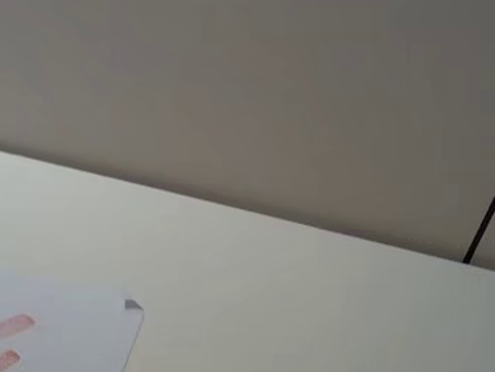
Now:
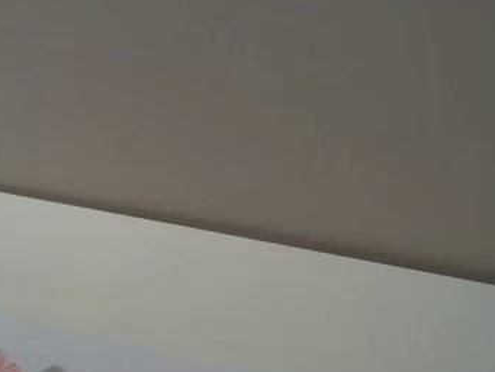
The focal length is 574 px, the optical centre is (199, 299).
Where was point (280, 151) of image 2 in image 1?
[92, 85]
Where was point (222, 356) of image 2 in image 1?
[22, 266]
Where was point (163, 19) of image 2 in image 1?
out of view
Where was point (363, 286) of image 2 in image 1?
[165, 214]
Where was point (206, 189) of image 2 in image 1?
[25, 124]
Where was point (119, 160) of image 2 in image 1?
out of view
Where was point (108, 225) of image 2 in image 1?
out of view
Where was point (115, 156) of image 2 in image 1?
out of view
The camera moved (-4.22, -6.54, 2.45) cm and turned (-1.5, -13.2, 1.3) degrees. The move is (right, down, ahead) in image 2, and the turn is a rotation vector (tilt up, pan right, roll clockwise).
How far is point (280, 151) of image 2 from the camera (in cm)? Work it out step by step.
In image 1: (92, 85)
Lens distortion: small
With the camera's turn undone = (92, 85) rotated by (1.5, 13.2, -1.3) degrees = (220, 72)
Parallax in y = 72 - 151 = -79 px
Pixels from centre = 72 - 299 = -227 px
Depth = (focal length · move down - pixels from centre · move ahead) / parallax = (574 · (-6.54) - (-227) · 2.45) / (-79) = (-3753.96 - (-556.15)) / (-79) = -3197.81 / (-79) = 40.5 cm
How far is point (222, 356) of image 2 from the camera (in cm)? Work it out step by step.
In image 1: (22, 266)
Lens distortion: small
With the camera's turn undone = (22, 266) rotated by (1.5, 13.2, -1.3) degrees = (158, 255)
Parallax in y = 255 - 356 = -101 px
Pixels from centre = 255 - 299 = -44 px
Depth = (focal length · move down - pixels from centre · move ahead) / parallax = (574 · (-6.54) - (-44) · 2.45) / (-101) = (-3753.96 - (-107.8)) / (-101) = -3646.16 / (-101) = 36.1 cm
